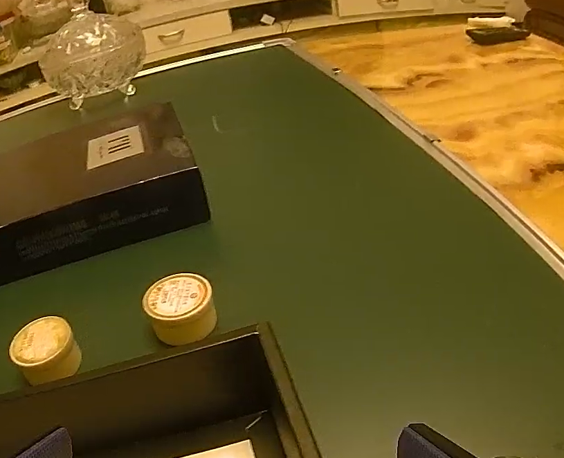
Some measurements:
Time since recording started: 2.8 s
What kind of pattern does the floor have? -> Swirly, marble-like yellow and brown streaks
Find the distance between the open box at 282,376 and the camera. -> approximately 19.4 centimeters
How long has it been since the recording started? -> It has been 2.8 seconds since the recording started.
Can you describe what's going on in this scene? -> A green tabletop with a pale metallic edge holds a dark closed box, an open dark box or tray, two small round lidded containers and a clear glass dish. Behind it is a light-coloured cabinet with drawers, and a shiny yellow-brown floor shows to the right.
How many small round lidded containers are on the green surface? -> Two
